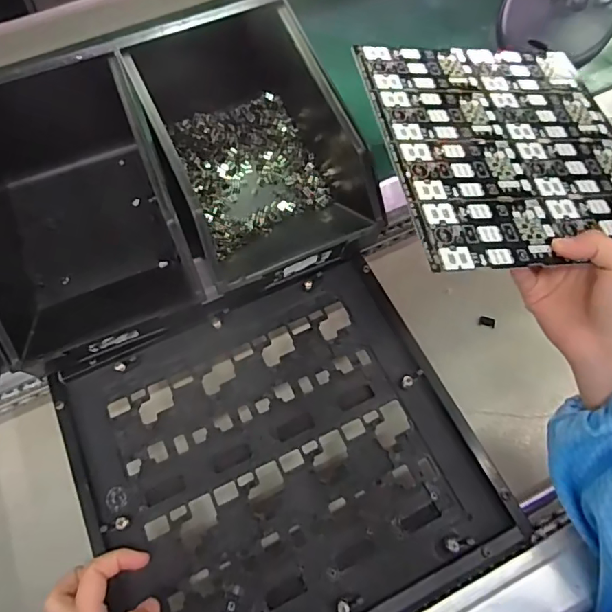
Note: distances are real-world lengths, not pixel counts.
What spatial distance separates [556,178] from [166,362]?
1.151ft

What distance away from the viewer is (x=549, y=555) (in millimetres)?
392

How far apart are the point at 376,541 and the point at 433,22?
1.823 feet

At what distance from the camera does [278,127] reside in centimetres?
51.2

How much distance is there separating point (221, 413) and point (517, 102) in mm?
365

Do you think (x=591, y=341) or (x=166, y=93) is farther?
(x=166, y=93)

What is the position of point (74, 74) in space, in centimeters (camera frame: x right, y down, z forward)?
(-32.0, -32.0, 64.1)

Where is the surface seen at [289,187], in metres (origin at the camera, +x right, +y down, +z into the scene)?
(-0.019, -0.121, 0.495)

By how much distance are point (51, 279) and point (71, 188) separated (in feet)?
0.321

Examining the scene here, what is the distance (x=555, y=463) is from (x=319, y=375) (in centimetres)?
18.3

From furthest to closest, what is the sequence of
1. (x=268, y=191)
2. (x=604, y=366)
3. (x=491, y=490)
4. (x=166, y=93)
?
(x=166, y=93) > (x=268, y=191) > (x=491, y=490) > (x=604, y=366)

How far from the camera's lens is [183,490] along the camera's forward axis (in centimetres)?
40.2

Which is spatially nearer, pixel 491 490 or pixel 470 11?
pixel 491 490

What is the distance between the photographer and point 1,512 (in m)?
0.479

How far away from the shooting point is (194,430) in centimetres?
41.9

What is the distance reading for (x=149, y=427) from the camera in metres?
0.420

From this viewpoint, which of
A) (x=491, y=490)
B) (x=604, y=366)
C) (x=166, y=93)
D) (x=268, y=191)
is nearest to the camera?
(x=604, y=366)

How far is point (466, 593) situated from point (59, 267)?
0.426m

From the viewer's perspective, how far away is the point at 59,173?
0.482 m

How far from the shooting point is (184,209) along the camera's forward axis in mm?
356

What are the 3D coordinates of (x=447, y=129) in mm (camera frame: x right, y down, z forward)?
(110, -141, 394)

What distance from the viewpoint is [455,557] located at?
0.389 m

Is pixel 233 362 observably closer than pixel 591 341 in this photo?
No
